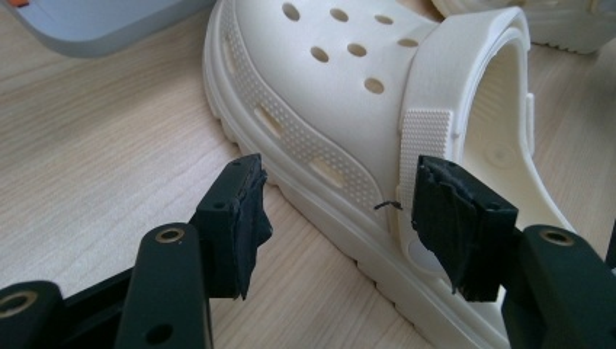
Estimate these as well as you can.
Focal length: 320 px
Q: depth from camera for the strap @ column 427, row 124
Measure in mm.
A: ~108 mm.
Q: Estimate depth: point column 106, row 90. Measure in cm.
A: ~16.1 cm.
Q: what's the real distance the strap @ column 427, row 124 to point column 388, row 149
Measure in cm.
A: ~1.9 cm.
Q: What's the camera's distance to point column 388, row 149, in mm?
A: ~122 mm.
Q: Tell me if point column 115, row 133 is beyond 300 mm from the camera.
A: No.
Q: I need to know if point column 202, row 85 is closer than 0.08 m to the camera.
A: No.
